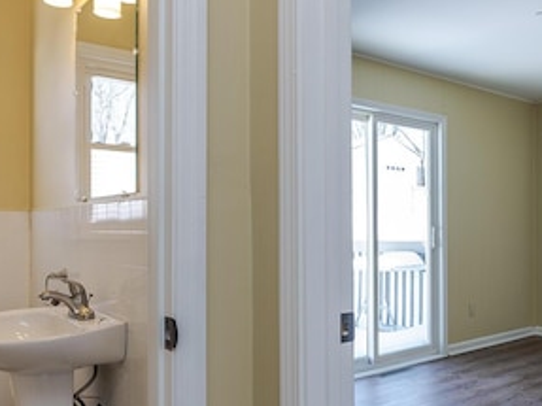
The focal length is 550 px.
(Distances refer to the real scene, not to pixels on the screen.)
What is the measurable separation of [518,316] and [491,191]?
53.8 inches

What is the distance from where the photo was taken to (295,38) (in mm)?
1045

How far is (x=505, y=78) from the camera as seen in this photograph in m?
4.85

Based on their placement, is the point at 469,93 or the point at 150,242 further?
the point at 469,93

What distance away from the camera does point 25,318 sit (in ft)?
6.71

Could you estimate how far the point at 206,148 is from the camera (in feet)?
3.76

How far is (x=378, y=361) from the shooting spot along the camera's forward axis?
4.26 m

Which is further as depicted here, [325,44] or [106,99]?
[106,99]

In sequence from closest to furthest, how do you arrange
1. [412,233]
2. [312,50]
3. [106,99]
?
[312,50] → [106,99] → [412,233]

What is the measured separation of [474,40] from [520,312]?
118 inches

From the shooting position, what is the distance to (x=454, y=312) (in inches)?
188

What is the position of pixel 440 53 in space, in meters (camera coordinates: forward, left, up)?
(4.24, -1.34, 1.15)

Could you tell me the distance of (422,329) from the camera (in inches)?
186

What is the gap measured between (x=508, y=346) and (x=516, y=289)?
68cm

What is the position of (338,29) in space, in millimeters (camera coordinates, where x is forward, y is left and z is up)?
(1066, -136, 329)

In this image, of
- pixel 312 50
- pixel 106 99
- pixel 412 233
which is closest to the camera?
pixel 312 50

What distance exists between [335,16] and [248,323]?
0.64m

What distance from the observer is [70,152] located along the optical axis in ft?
7.39

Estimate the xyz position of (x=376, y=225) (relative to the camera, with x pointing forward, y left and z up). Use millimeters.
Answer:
(4295, -859, -188)

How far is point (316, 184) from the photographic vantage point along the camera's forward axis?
103 centimetres

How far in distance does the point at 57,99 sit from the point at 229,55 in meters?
1.49

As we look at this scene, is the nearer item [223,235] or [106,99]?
[223,235]

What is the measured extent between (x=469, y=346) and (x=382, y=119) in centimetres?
225
